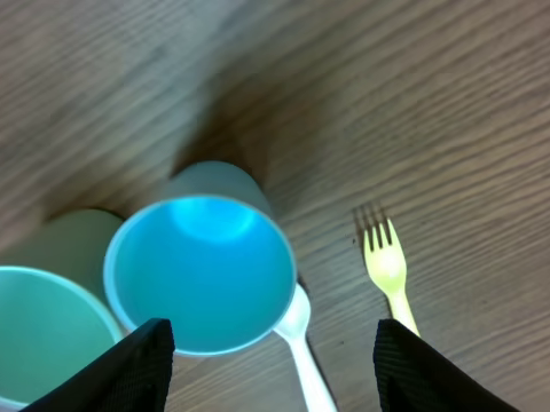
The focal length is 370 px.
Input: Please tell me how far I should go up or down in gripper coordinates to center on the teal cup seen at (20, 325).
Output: 62 mm down
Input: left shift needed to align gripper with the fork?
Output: no
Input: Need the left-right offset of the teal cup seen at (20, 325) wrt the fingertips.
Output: 125 mm left
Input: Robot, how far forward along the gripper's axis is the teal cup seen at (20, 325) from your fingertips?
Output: 71 mm
